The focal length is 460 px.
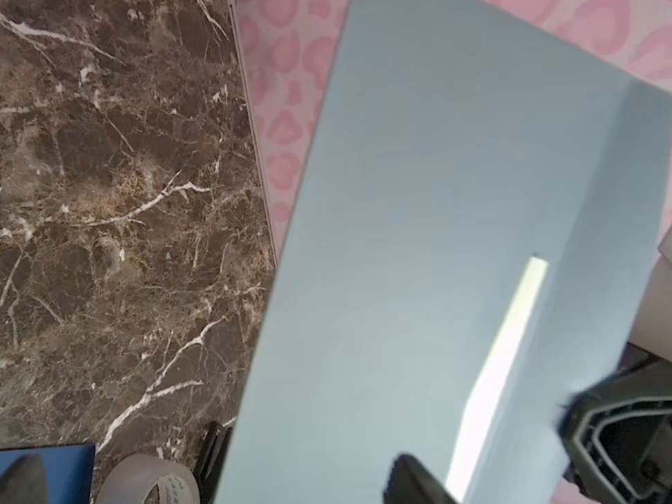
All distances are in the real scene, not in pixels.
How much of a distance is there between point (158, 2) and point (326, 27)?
0.903ft

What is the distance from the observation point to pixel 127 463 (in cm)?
41.1

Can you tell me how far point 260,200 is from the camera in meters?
0.68

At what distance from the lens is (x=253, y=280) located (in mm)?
647

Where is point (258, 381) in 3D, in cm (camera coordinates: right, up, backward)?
(-2.2, -3.2, -12.5)

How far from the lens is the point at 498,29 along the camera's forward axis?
0.446 ft

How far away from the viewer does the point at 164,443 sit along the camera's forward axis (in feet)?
1.53

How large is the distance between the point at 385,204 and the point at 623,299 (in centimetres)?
11.6

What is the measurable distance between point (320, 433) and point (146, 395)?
37.5 cm

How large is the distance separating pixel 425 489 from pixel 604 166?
12.8 cm

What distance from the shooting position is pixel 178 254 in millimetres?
507

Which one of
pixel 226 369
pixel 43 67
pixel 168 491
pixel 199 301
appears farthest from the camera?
pixel 226 369

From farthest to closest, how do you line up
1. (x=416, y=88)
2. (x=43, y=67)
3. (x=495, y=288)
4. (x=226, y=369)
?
(x=226, y=369) → (x=43, y=67) → (x=495, y=288) → (x=416, y=88)

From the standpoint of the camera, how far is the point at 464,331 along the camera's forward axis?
16.0cm

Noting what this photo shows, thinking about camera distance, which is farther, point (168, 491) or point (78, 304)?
point (168, 491)

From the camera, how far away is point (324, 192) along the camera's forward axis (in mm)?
120

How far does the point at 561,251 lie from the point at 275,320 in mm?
104

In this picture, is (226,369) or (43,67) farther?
(226,369)

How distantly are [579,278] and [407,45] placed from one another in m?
0.11

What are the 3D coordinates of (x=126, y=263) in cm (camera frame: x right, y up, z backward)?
(-21.2, -1.2, -43.3)

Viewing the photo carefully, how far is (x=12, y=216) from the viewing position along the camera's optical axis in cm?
32.4

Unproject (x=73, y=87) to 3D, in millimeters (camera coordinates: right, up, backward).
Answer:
(-247, 146, -385)

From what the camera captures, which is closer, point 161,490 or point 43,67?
point 43,67
